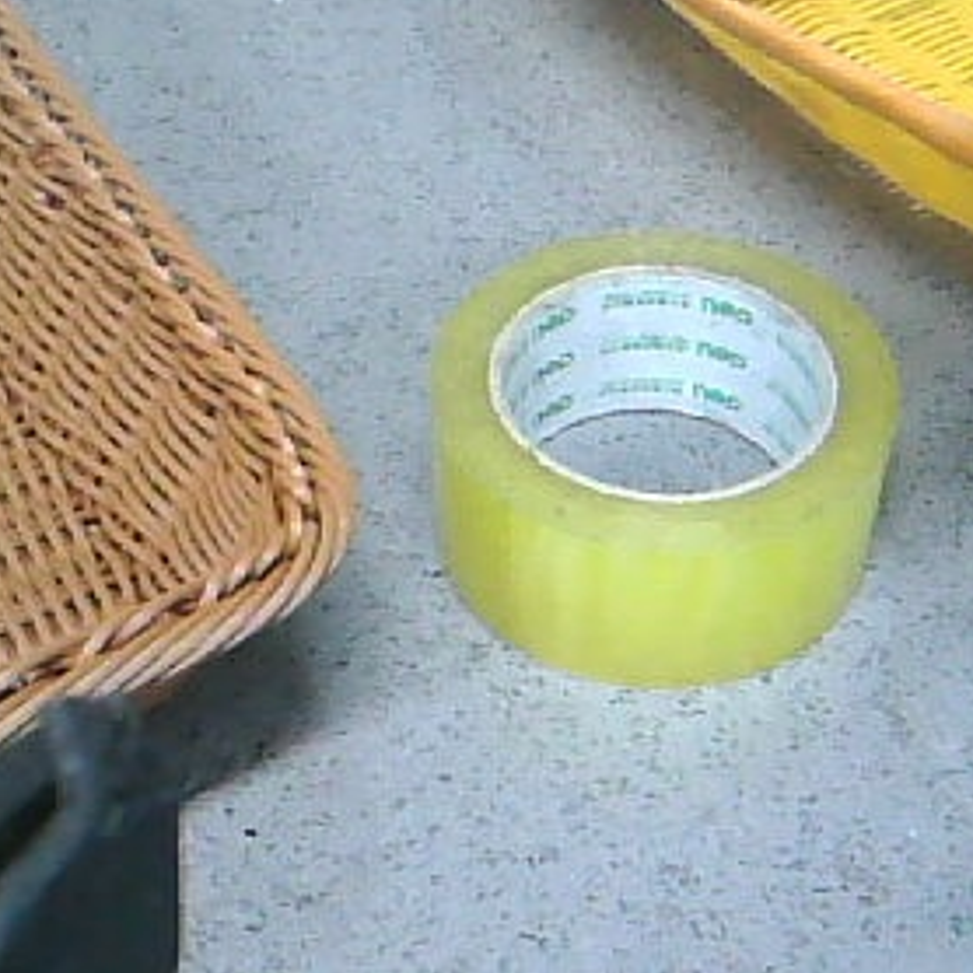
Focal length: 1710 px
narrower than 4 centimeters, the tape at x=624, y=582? No
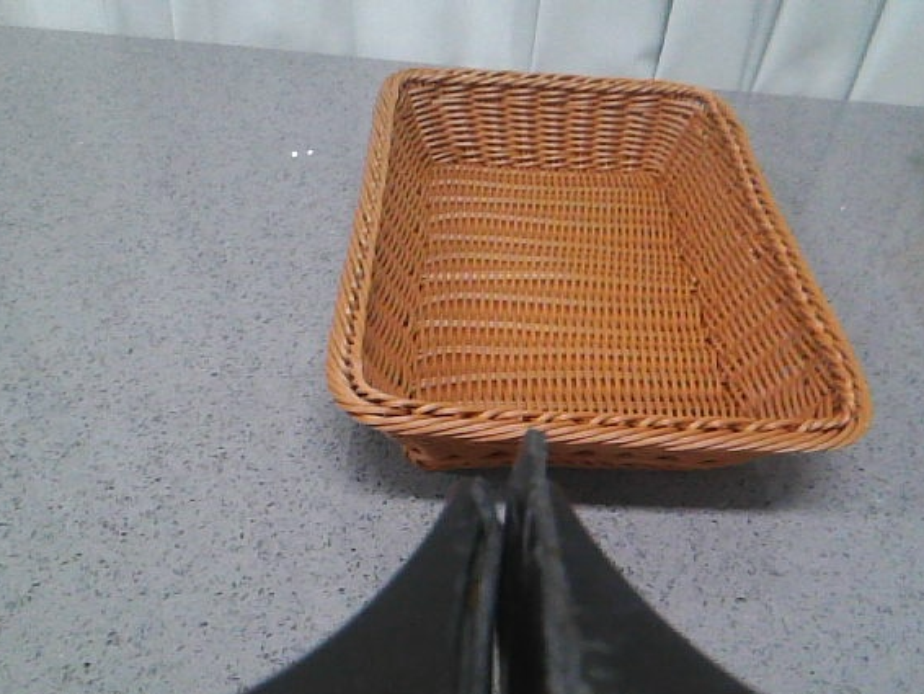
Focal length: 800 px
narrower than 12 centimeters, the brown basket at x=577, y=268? No
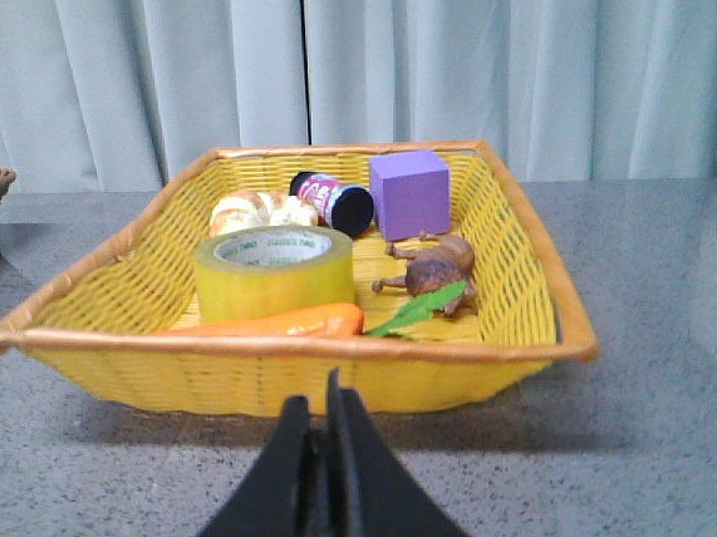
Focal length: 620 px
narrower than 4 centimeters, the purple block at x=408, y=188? No
